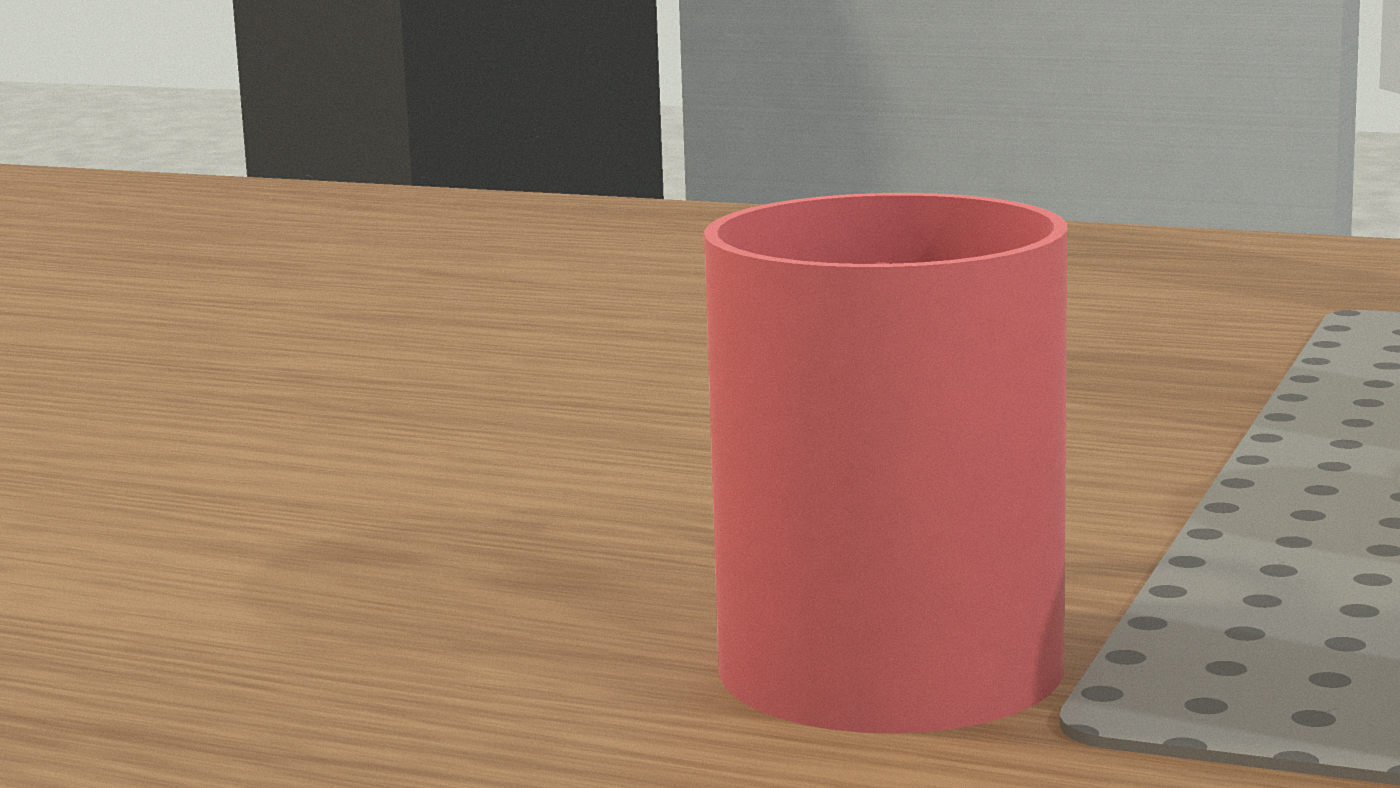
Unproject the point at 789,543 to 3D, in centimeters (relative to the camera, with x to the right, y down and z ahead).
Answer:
(2.0, 3.3, 56.2)

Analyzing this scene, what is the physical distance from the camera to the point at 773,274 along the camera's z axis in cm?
54.7

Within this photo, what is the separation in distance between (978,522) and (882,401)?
3.7 centimetres

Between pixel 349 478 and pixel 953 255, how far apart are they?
0.779ft

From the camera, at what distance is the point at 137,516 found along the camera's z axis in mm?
738

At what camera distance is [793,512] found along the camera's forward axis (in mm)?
559

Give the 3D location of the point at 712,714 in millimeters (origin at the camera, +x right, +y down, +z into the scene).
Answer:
(3, 74, 579)

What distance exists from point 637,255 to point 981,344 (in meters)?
0.53

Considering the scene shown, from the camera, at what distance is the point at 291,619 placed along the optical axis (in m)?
0.65

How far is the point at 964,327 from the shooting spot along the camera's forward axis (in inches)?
21.37

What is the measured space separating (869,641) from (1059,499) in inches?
2.25

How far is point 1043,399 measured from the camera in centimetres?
56.2

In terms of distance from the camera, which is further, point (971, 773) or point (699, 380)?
point (699, 380)

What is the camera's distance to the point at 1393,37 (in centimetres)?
557.6

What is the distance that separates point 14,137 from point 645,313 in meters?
4.92

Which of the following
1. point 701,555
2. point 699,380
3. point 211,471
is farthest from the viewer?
point 699,380

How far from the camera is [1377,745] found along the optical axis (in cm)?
54.3

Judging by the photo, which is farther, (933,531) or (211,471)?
(211,471)

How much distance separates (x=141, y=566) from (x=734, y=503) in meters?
0.20

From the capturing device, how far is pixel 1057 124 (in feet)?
7.67

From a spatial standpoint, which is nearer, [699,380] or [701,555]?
[701,555]

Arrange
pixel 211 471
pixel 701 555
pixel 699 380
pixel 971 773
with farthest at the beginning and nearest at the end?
pixel 699 380 → pixel 211 471 → pixel 701 555 → pixel 971 773

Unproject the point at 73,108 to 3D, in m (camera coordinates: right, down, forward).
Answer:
(-1.503, -0.685, 6.013)
